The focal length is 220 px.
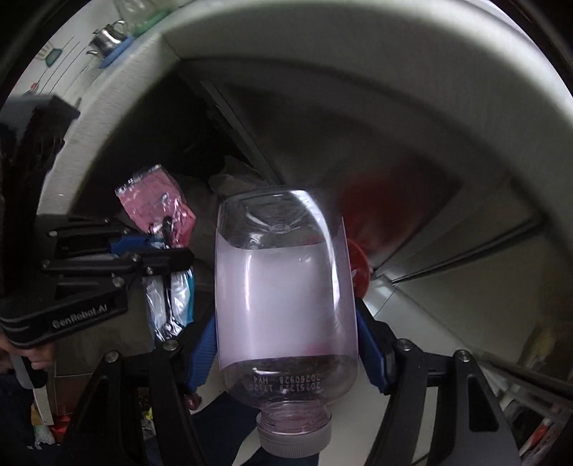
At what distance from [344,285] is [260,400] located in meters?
0.07

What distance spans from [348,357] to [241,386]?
0.163 ft

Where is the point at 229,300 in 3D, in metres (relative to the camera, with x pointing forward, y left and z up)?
(0.096, 0.027, -0.027)

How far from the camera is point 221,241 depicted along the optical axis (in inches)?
4.25

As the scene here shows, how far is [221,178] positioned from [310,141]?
375 mm

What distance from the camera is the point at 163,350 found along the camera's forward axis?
68mm

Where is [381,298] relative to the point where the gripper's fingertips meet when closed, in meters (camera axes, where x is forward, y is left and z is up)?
(0.633, -0.359, -0.177)

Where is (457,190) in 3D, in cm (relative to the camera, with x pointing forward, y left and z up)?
(13.9, -14.2, 4.3)

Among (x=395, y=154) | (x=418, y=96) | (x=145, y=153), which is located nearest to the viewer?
(x=418, y=96)

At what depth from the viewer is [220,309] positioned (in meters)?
0.10

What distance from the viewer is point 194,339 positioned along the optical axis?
80 mm

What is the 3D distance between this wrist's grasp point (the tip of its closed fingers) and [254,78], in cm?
22.3

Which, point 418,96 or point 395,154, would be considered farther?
point 395,154

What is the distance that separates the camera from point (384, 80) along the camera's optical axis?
3.78 inches

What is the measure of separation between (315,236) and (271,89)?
0.19 m

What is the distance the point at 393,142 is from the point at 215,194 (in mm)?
519

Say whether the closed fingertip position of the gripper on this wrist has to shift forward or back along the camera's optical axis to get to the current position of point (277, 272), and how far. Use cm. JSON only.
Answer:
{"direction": "back", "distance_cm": 3.0}

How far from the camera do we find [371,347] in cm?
7.8

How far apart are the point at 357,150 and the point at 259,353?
0.681 ft

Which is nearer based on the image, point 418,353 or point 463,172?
point 418,353

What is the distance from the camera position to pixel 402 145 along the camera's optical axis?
147 millimetres

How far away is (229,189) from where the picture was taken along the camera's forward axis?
59.5 cm

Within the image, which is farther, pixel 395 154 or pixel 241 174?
pixel 241 174

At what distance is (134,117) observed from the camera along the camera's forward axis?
0.646 feet

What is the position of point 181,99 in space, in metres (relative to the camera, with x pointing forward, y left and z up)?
(0.250, 0.161, 0.216)

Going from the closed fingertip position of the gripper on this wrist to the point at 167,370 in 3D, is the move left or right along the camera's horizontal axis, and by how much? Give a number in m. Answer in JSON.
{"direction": "left", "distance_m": 0.044}

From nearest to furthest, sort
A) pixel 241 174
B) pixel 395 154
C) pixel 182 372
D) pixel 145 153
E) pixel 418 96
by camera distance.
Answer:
pixel 182 372 < pixel 418 96 < pixel 395 154 < pixel 145 153 < pixel 241 174
